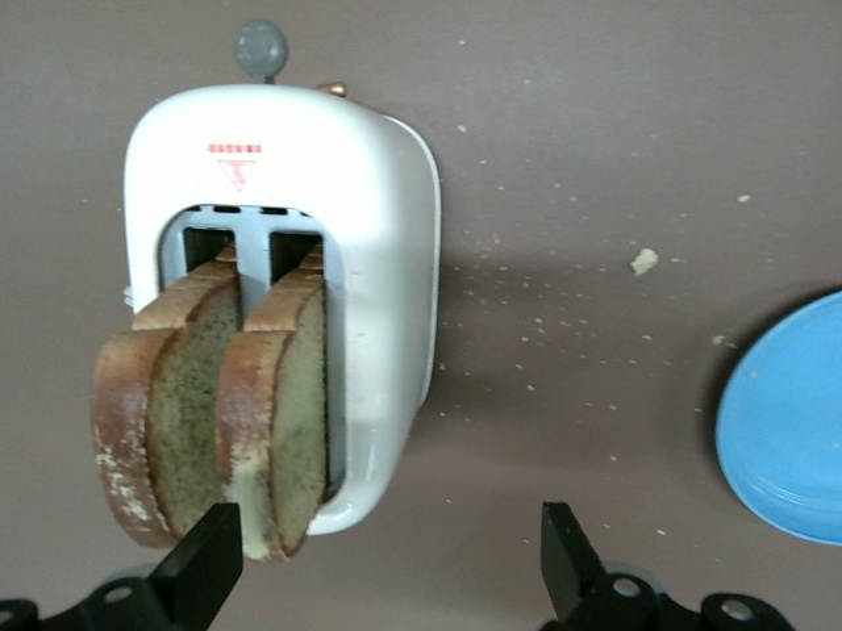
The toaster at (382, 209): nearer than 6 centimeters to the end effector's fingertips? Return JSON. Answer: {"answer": false}
